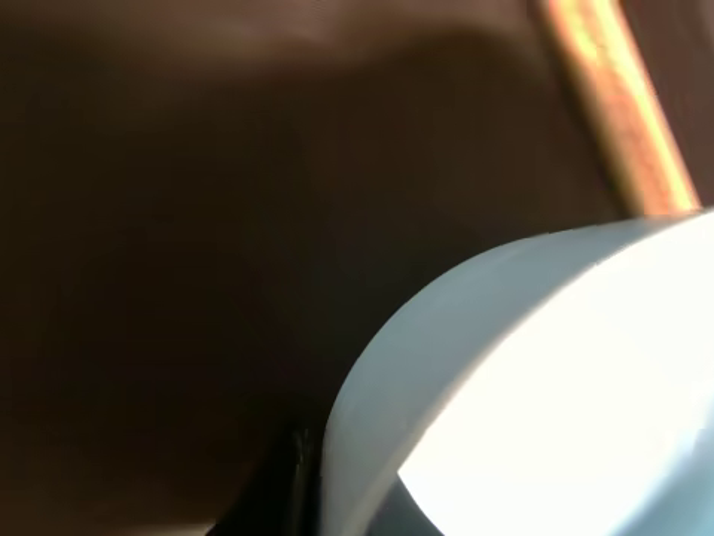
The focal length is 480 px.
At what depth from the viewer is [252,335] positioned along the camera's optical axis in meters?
0.092

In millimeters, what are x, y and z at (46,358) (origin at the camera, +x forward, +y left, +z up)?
(79, 54, -16)

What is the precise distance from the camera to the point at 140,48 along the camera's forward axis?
0.256ft

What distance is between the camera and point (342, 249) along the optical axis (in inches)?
3.78

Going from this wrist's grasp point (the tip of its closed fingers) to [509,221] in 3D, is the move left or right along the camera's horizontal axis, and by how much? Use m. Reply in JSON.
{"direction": "right", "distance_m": 0.042}

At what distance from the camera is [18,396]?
0.255 feet

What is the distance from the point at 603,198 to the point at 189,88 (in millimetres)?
95

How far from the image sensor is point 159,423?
3.43 inches

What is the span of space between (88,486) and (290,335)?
46 millimetres

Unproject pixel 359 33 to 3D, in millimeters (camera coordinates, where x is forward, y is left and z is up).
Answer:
(91, 0, 44)

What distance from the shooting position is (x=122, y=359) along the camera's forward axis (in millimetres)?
83

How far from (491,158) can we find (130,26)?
7.4cm

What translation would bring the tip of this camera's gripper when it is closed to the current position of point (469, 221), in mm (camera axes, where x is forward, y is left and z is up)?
(11, -33, 44)

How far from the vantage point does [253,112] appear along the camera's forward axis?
0.086 metres

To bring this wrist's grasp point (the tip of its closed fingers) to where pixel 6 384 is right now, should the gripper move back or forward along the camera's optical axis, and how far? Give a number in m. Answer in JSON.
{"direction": "back", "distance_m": 0.018}

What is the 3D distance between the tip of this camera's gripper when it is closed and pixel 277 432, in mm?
7

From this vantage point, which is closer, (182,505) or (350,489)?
(350,489)

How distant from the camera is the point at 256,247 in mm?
90

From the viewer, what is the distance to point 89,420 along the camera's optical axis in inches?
3.25

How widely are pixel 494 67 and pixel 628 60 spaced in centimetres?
3.6

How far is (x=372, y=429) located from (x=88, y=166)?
0.064 metres

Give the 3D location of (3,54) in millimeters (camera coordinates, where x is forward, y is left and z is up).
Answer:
(71, 56, 34)

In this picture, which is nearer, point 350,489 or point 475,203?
point 350,489

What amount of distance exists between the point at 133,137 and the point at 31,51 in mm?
20
